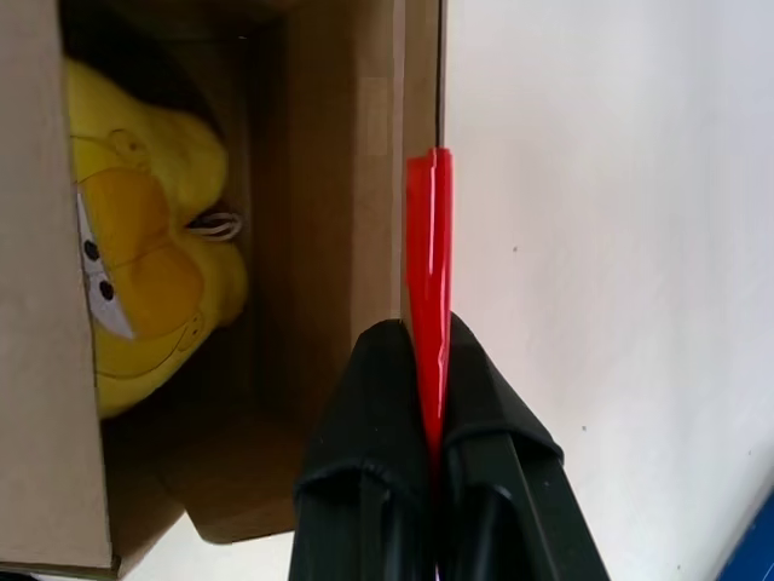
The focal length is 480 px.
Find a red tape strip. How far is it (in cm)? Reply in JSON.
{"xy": [428, 265], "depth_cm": 6.6}
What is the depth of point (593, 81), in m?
0.186
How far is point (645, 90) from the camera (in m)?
0.186
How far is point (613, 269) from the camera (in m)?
0.196
